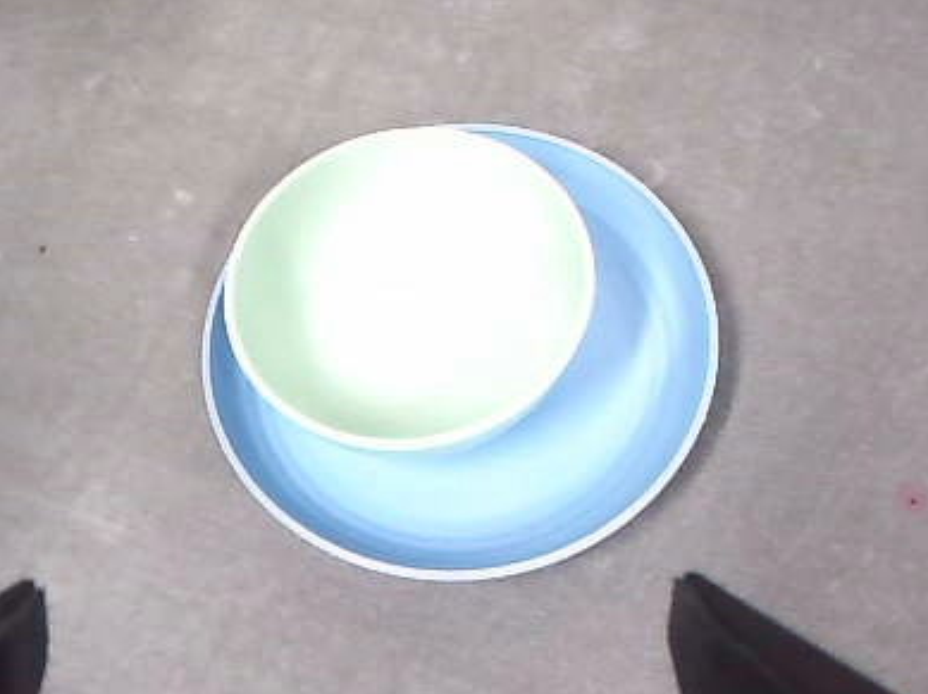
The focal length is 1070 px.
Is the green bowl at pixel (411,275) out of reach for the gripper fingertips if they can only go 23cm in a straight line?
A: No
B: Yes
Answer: B
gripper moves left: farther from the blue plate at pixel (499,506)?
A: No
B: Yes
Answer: B
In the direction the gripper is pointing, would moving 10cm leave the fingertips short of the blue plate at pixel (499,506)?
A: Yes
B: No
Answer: A
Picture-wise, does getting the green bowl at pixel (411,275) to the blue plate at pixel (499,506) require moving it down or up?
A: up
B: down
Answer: B
